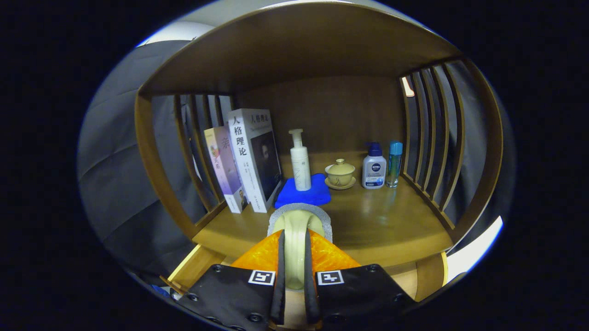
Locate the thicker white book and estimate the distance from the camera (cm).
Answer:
(253,156), 29.7 cm

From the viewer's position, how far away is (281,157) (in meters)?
0.48

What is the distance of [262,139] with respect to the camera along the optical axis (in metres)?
0.34

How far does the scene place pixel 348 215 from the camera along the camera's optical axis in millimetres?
293

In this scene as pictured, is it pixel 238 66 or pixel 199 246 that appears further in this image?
pixel 199 246

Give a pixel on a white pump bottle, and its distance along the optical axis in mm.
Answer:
(300, 165), 372 mm

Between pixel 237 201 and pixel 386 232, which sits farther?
pixel 237 201

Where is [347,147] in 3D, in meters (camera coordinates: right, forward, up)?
(0.146, 0.430, 0.082)

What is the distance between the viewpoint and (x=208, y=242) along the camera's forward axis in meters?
0.24

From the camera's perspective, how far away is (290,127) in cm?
43.6

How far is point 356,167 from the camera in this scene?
44.5 cm

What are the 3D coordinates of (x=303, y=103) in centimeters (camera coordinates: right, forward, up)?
(1.2, 39.8, 22.7)

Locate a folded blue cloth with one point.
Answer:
[303, 195]

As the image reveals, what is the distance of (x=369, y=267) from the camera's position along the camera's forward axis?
0.06 meters

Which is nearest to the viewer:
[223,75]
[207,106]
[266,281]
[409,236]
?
[266,281]

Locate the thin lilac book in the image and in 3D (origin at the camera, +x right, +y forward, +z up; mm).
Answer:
(223, 168), at (-161, 295, 9)

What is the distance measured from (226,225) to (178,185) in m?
0.57

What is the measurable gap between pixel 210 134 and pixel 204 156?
82 millimetres

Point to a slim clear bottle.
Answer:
(394,163)

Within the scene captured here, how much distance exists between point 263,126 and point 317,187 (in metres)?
0.23

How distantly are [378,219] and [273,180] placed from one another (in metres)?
0.28

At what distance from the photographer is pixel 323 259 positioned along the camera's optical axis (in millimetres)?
82

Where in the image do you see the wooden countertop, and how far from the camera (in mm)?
(382, 225), 242 mm
